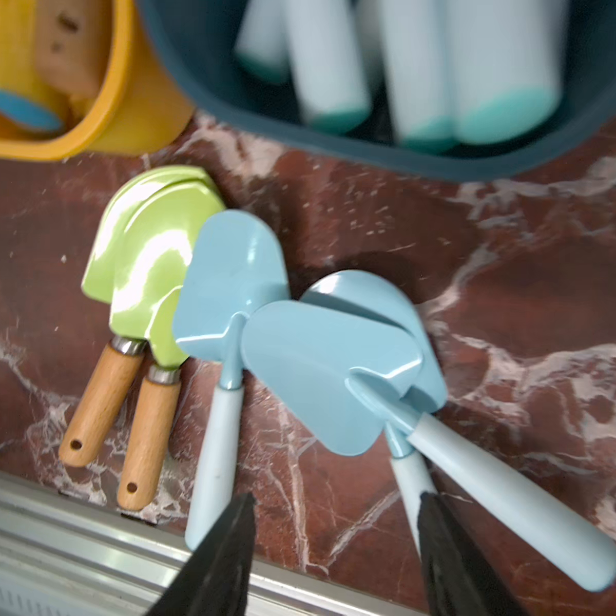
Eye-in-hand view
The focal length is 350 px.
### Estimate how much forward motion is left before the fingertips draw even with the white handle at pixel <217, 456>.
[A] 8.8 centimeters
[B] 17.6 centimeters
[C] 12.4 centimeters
[A]

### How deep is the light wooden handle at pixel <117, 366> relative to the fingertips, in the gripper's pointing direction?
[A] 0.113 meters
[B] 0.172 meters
[A]

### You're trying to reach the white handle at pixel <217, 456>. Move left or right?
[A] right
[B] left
[B]

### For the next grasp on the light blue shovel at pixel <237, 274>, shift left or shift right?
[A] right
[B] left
[B]

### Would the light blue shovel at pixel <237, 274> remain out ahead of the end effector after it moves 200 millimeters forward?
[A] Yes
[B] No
[B]

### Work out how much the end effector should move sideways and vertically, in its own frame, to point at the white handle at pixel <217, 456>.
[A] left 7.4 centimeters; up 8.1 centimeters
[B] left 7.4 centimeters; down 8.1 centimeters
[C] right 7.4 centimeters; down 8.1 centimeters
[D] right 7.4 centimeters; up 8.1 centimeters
[B]

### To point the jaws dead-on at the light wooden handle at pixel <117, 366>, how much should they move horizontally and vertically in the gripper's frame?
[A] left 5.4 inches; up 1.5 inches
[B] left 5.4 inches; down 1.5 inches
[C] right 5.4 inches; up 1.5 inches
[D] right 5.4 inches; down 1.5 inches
[B]

